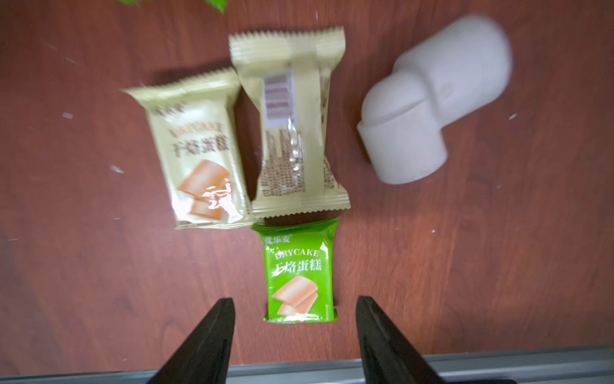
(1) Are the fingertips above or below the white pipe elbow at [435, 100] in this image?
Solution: Below.
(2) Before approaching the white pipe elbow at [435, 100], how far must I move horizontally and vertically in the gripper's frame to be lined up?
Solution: 5.6 cm right, 7.9 cm up.
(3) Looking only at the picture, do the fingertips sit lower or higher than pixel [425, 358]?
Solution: Higher.
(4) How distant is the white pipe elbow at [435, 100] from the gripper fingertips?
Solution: 10.2 cm.
